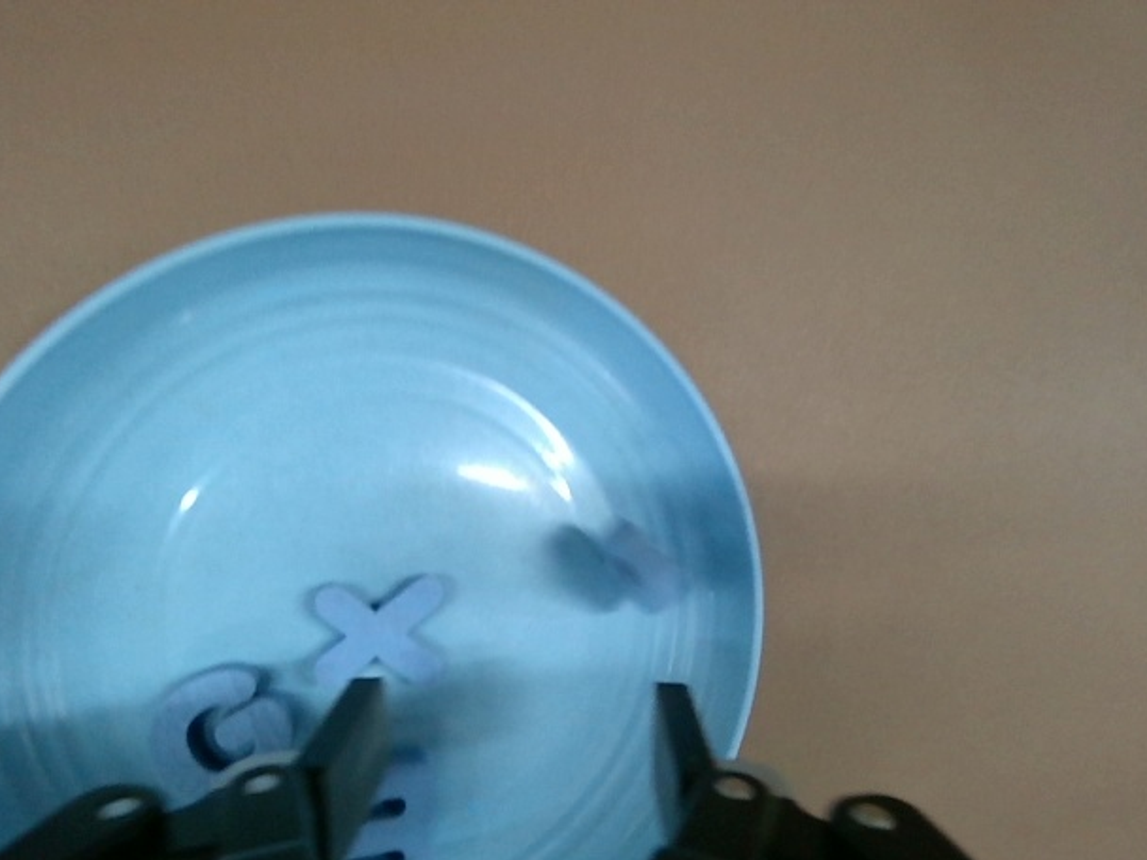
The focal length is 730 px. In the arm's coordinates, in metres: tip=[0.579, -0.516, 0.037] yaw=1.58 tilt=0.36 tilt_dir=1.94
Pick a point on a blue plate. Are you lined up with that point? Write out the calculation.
Blue plate: pixel (332, 340)
Going straight down, the gripper lands at: (482, 694)
Gap right in the picture ~ -0.038 m
Gap up in the picture ~ 0.094 m
Picture right, in the arm's axes = (cos(yaw), sin(yaw)) = (cos(1.58), sin(1.58)) = (-0.009, 1.000)
Picture up, in the arm's axes = (-sin(yaw), cos(yaw)) = (-1.000, -0.009)
Move = gap right * picture right + gap up * picture up = -0.038 * (-0.009, 1.000) + 0.094 * (-1.000, -0.009) = (-0.094, -0.039) m
Target = tip + move = (0.579, -0.516) + (-0.094, -0.039) = (0.485, -0.555) m
Length of the move = sqrt((-0.094)**2 + (-0.039)**2) = 0.102 m
Lined up (within 0.02 m)? 0.102 >= 0.02, so no
